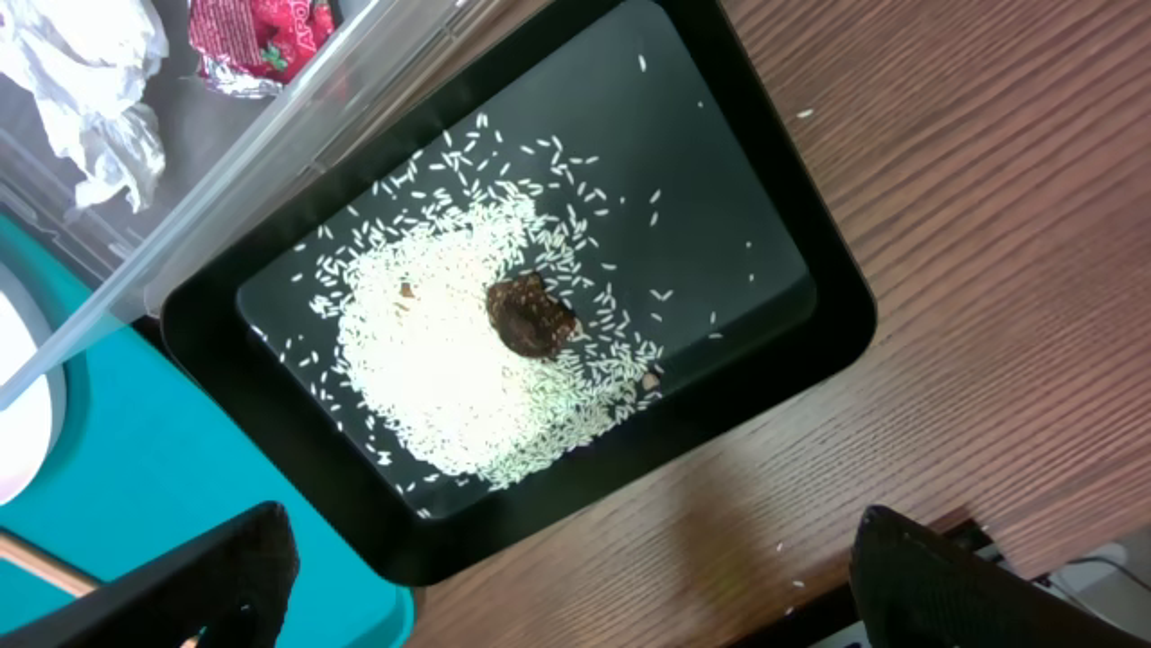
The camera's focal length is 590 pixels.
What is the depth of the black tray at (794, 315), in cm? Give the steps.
Real size ≈ 27.5 cm
Opposite edges: (244, 427), (787, 138)
Size in the image = √((787 − 244)² + (427 − 138)²) = 615 px
Distance from the camera = focal length × real size ÷ size in the image = 590 × 27.5 ÷ 615 = 26.4 cm
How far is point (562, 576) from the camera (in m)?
0.345
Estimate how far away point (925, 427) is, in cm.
30.3
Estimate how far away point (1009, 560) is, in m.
0.328
